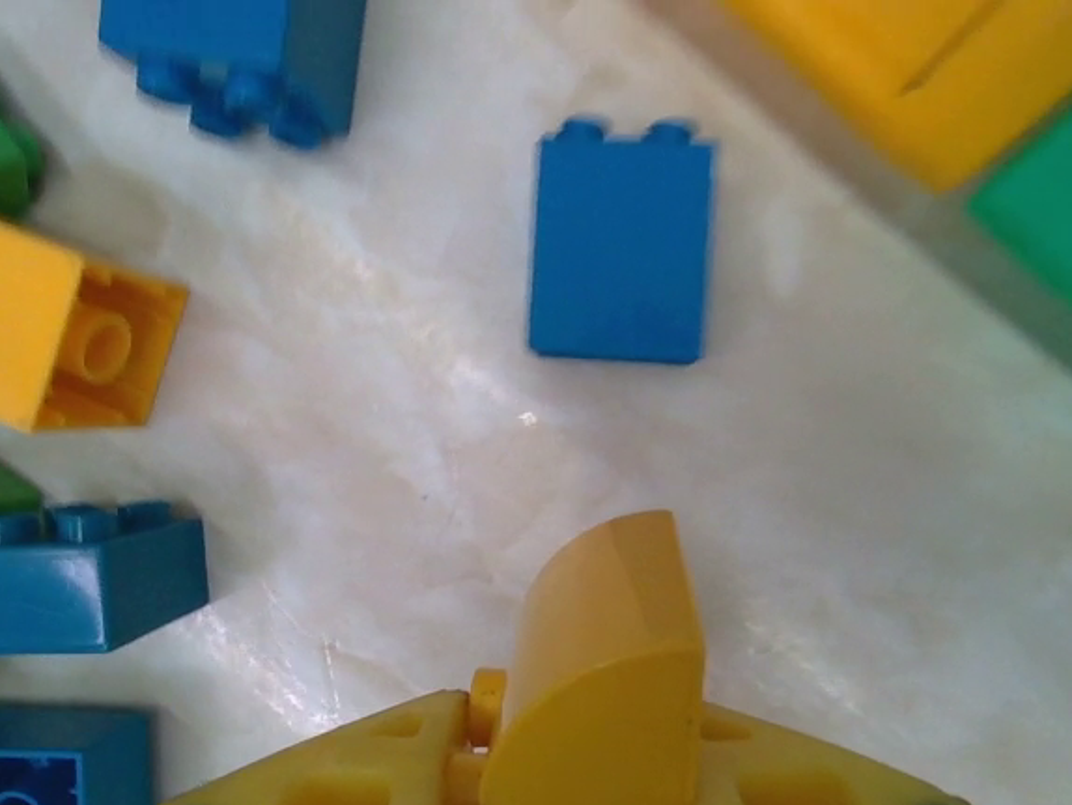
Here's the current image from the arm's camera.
(1) The tall blue brick located at column 620, row 243 less wide than 1.9cm? Reply YES or NO.
Solution: NO
(2) how far is it the yellow-orange brick located at column 592, row 692 to the tall blue brick located at column 620, row 243
Answer in a sentence.
Solution: Going straight from the yellow-orange brick located at column 592, row 692 to the tall blue brick located at column 620, row 243 covers 9.0cm.
(3) Tell me the distance from the camera to the yellow-orange brick located at column 592, row 692. Answer in a sentence.
Solution: The camera sees the yellow-orange brick located at column 592, row 692 at a depth of 6.0cm.
